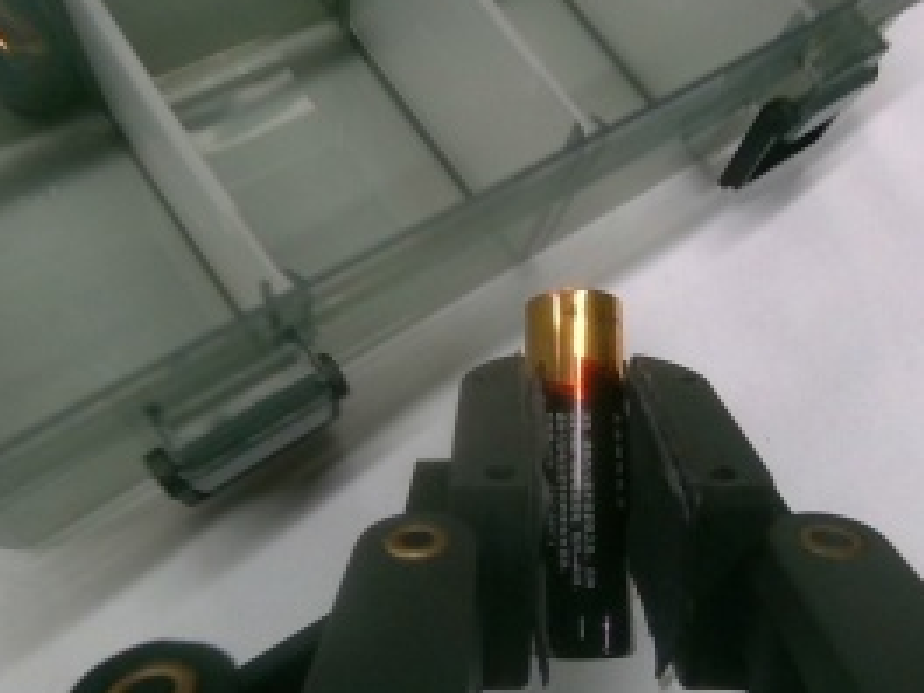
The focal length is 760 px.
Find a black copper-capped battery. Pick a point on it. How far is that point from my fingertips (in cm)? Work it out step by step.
Where the fingertips would meet: at (569, 425), depth ~ 11.4 cm
Black copper-capped battery: at (572, 316), depth ~ 9.8 cm
Ahead = object depth - fingertip depth = 9.8 - 11.4 = -1.6 cm
Right of the fingertips ~ -0.1 cm
Down from the fingertips ~ -1.5 cm
Straight-line distance = sqrt(ahead**2 + right**2 + down**2) = sqrt((-1.6)**2 + (-0.1)**2 + (-1.5)**2) = 2.2 cm
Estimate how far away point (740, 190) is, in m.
0.163
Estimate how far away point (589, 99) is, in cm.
16.0
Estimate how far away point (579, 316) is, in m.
0.098
